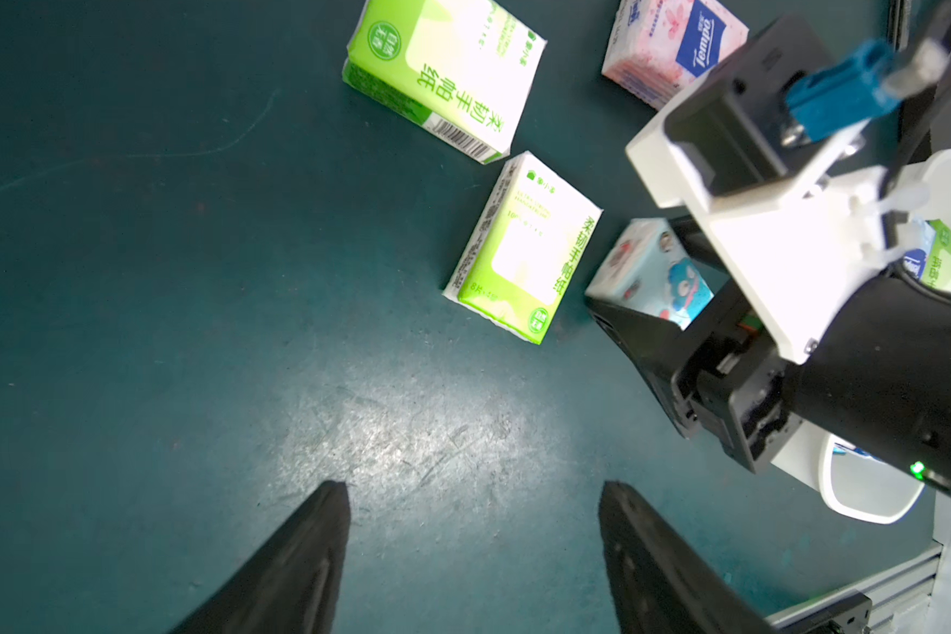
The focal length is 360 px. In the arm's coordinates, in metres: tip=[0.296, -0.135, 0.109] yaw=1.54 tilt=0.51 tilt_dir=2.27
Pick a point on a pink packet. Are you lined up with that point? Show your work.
Pink packet: at (673, 39)
Spot straight below the gripper: (403, 382)
Error right in the picture ≈ 0.135 m
Error up in the picture ≈ 0.161 m
Picture right, in the arm's axes = (cos(yaw), sin(yaw)) = (cos(1.54), sin(1.54)) = (0.031, 1.000)
Picture up, in the arm's axes = (-sin(yaw), cos(yaw)) = (-1.000, 0.031)
Move = error right · picture right + error up · picture up = 0.135 · (0.031, 1.000) + 0.161 · (-1.000, 0.031) = (-0.157, 0.140) m
Target = tip + move = (0.296, -0.135) + (-0.157, 0.140) = (0.139, 0.005) m
Distance to move = √((-0.157)² + 0.140²) = 0.210 m
Lined up (within 0.02 m)? 0.210 ≥ 0.02, so no
